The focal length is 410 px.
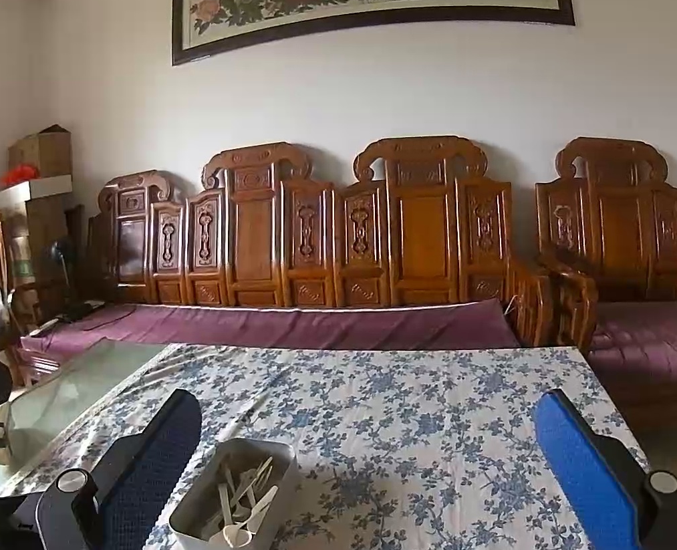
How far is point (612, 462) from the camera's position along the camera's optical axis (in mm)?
68

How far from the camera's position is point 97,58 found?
179.0 centimetres

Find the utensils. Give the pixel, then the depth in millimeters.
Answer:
(247, 498), 517 millimeters

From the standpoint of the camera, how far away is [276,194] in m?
1.684

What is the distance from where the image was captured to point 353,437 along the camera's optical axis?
2.162 feet

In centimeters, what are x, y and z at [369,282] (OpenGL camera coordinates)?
(12.2, -2.9, -160.0)

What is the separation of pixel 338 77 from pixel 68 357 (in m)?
1.579

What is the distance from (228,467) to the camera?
56.8 cm

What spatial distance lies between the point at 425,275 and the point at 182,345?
92.0 centimetres

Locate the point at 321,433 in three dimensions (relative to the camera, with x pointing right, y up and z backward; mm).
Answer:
(-33, -273, -676)

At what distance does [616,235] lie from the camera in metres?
1.338

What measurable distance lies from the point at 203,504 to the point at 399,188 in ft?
4.341

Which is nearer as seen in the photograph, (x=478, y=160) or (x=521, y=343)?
(x=521, y=343)

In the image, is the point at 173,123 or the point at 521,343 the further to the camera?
the point at 173,123

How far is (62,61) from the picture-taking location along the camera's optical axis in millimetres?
1844

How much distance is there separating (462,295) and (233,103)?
1282 millimetres

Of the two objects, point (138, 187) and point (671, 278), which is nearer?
point (671, 278)

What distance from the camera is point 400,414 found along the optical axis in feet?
2.334

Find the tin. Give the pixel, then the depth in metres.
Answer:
(210, 538), 0.417 metres
